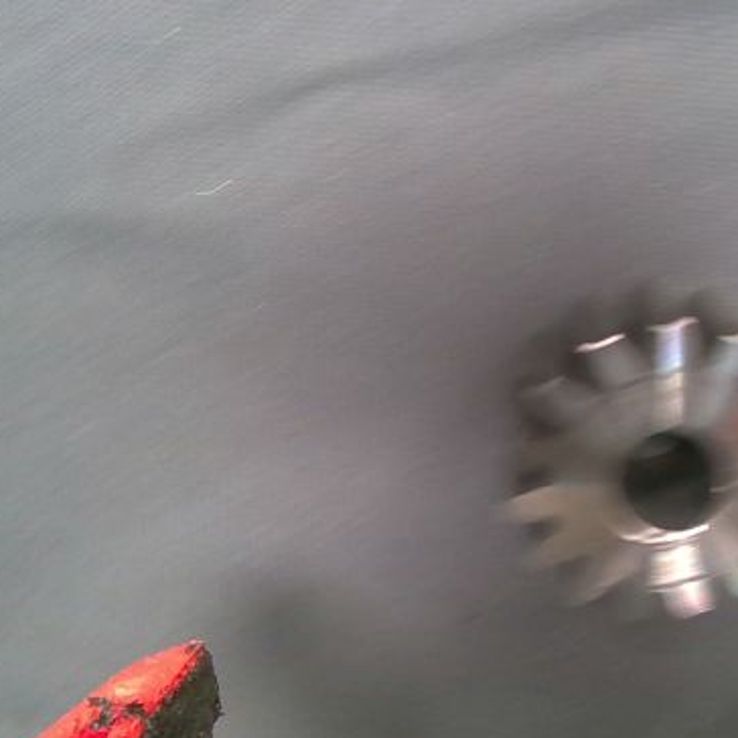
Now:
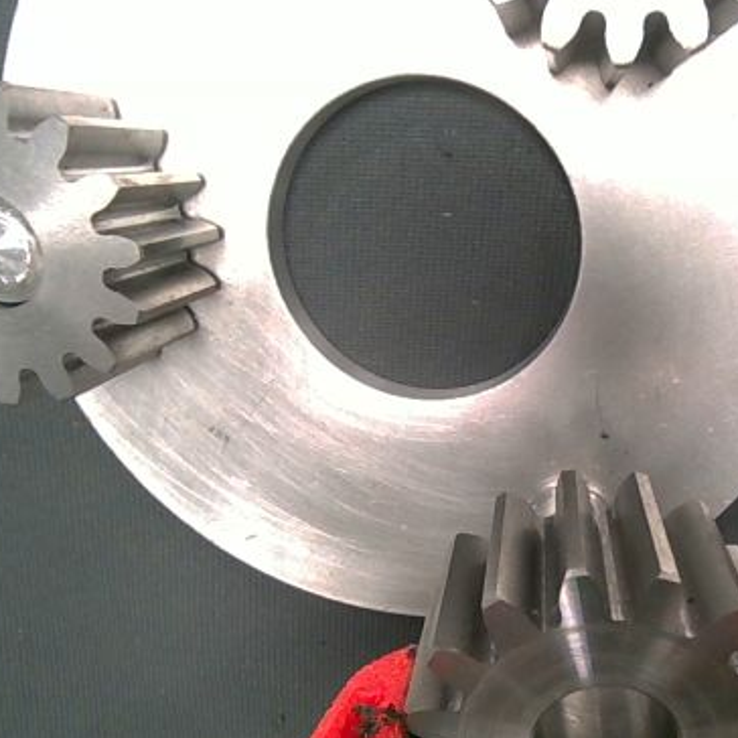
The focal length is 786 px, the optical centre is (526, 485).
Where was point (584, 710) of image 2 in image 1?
moved
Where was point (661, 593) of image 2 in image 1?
moved
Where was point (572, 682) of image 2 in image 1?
moved
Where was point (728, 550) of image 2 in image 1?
on the gripper
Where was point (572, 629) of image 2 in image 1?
moved
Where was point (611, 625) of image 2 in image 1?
moved
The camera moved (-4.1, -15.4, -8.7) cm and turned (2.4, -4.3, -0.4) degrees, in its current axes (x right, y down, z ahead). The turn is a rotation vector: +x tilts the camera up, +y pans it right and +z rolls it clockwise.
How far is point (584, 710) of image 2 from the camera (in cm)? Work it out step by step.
Match in image 1: it moved, so can't triangulate
Depth: about 8.3 cm
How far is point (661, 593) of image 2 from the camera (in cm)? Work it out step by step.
Match in image 1: it moved, so can't triangulate
Depth: about 7.5 cm
